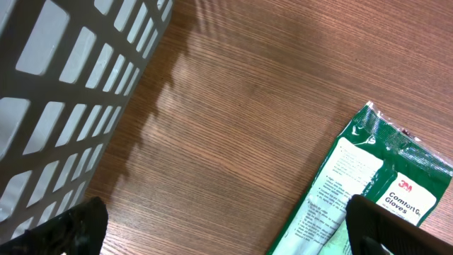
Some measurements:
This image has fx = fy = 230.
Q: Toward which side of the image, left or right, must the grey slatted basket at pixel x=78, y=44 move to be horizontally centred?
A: right
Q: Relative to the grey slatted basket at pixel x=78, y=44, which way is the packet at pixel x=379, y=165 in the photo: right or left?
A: right
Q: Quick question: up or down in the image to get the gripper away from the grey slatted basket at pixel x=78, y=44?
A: down
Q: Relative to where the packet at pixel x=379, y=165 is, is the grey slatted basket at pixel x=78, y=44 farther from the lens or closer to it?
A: closer
